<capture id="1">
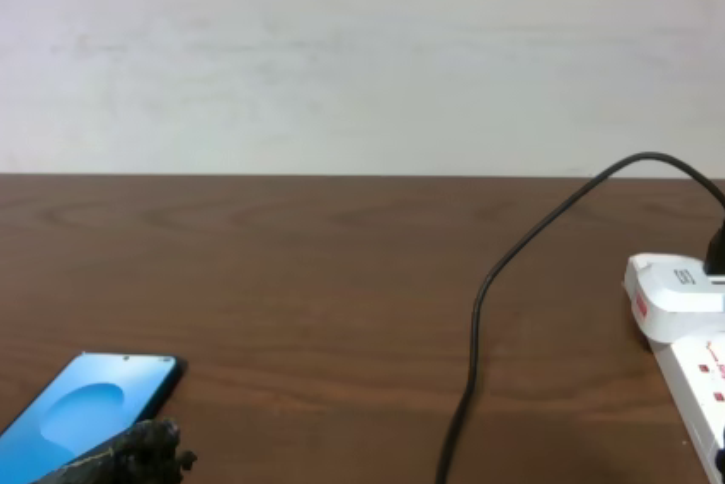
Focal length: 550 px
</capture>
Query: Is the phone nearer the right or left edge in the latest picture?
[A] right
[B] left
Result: [B] left
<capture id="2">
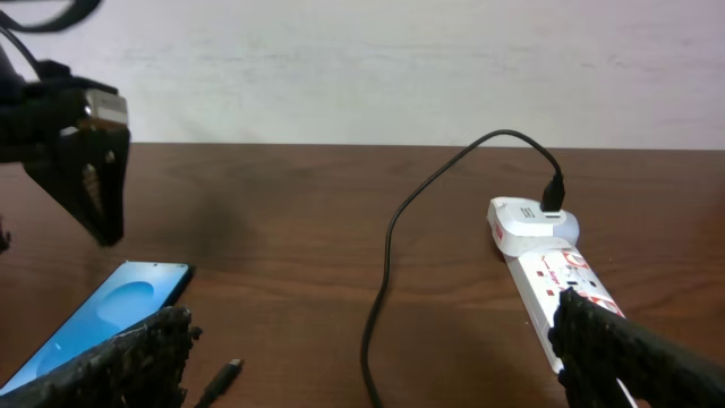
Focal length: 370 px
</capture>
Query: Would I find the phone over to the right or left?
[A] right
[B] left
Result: [B] left
